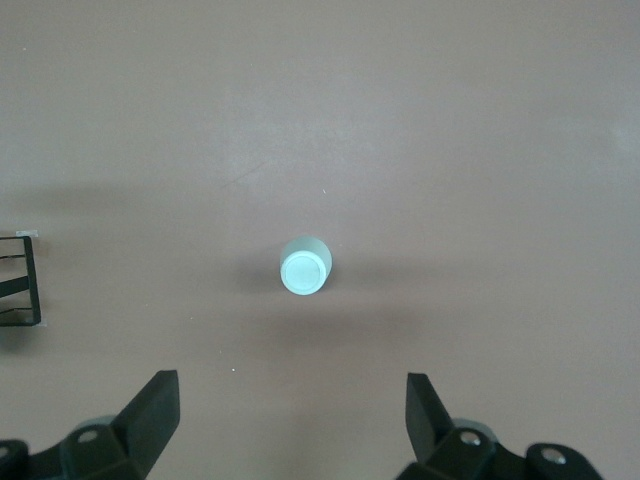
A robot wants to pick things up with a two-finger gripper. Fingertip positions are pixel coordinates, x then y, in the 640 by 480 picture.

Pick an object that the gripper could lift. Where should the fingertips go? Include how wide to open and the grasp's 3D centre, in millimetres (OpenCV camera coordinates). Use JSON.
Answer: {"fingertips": [[275, 258], [334, 270]], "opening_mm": 78, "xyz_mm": [-23, 30, 505]}

